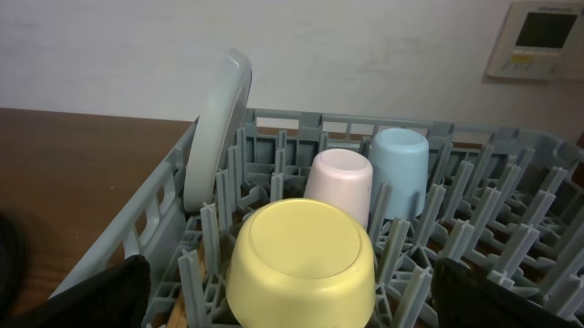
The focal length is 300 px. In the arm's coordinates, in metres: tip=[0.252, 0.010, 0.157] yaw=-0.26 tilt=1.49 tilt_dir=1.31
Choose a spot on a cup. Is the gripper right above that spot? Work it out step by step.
Cup: at (341, 171)
Going straight down, the gripper lands: below the picture
Gap right in the picture ≈ 0.049 m
Gap up in the picture ≈ 0.166 m
Picture right, in the arm's axes = (cos(yaw), sin(yaw)) = (cos(-0.26), sin(-0.26)) = (0.966, -0.257)
Picture up, in the arm's axes = (-sin(yaw), cos(yaw)) = (0.257, 0.966)
Move = gap right × picture right + gap up × picture up = 0.049 × (0.966, -0.257) + 0.166 × (0.257, 0.966) = (0.090, 0.148) m
Target = tip + move = (0.252, 0.010) + (0.090, 0.148) = (0.342, 0.158) m
Length of the move = √(0.090² + 0.148²) = 0.173 m
Lined up (within 0.02 m)? 0.173 ≥ 0.02, so no
